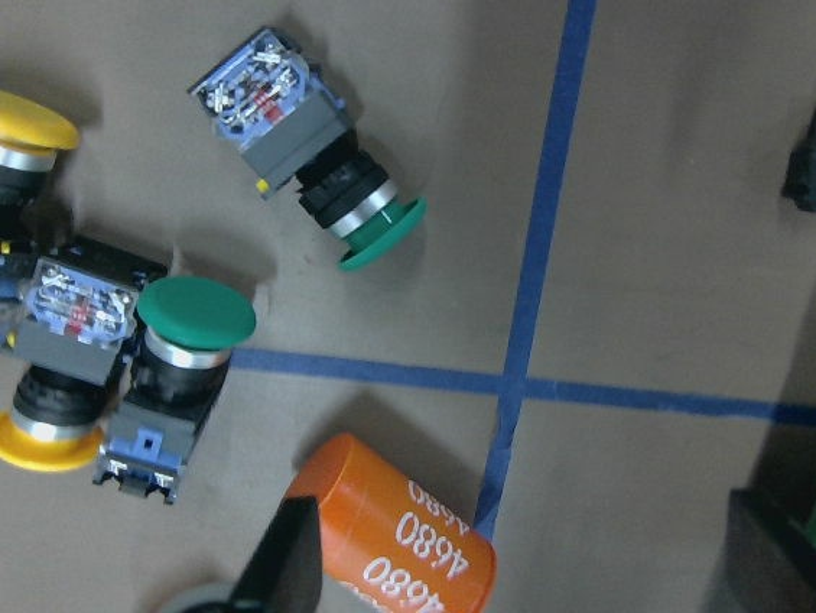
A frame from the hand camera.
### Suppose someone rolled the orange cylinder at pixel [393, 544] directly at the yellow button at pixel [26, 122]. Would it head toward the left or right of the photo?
Left

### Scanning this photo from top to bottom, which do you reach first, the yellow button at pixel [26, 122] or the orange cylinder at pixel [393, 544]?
The yellow button

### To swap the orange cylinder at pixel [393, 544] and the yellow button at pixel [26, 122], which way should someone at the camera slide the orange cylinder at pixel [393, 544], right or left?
Left

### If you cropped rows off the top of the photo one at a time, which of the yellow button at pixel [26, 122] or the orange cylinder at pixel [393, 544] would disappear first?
The yellow button

